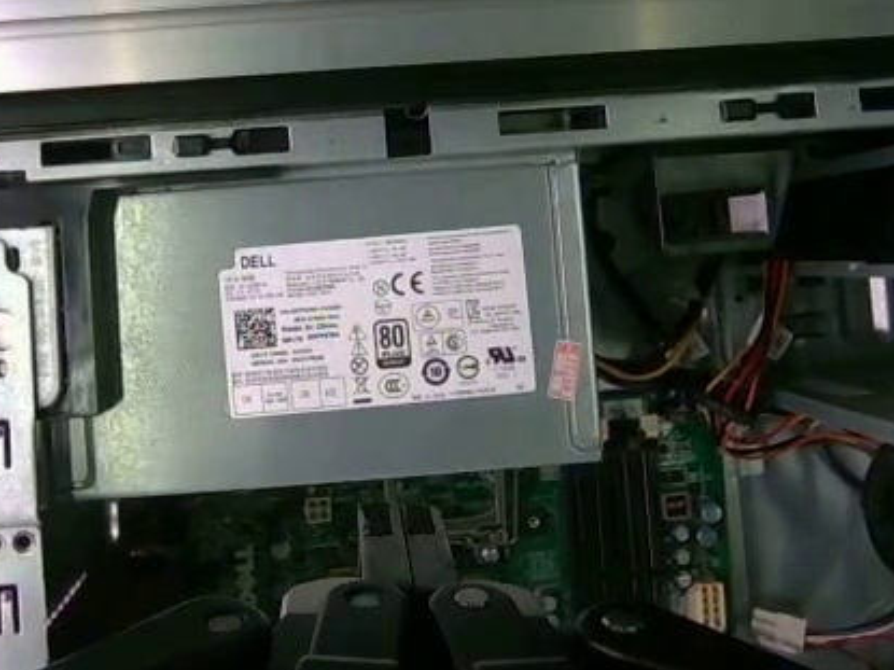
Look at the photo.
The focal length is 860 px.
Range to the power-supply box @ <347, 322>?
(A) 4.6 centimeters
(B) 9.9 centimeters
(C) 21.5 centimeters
C

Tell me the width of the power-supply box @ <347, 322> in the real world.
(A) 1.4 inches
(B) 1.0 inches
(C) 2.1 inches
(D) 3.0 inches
D

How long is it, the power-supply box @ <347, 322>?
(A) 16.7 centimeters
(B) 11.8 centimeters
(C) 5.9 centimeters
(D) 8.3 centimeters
B

